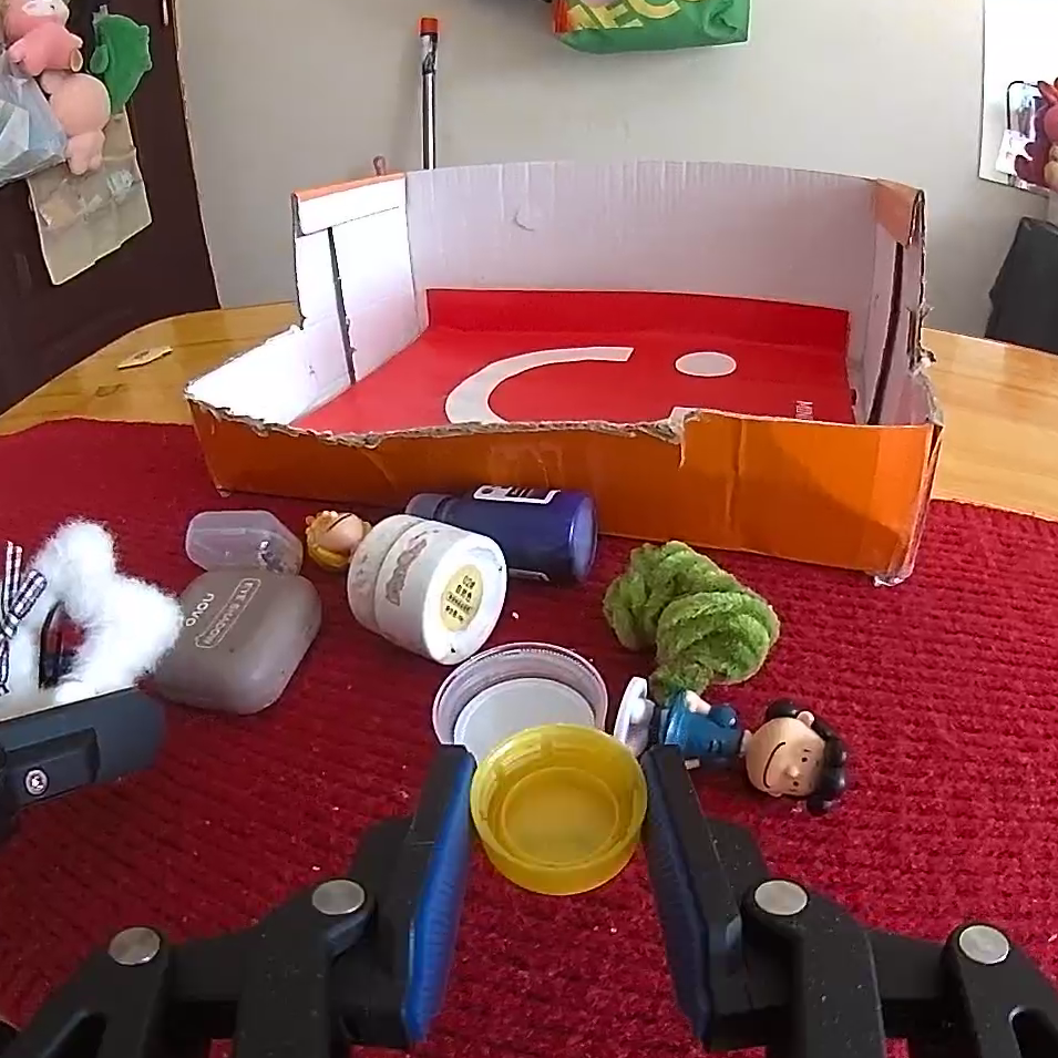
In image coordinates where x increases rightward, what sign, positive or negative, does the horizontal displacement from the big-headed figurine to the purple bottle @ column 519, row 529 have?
negative

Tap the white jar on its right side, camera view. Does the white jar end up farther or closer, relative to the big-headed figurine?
farther

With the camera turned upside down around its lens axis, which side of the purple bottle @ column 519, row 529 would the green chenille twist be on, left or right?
left

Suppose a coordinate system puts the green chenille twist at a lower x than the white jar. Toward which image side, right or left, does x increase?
left

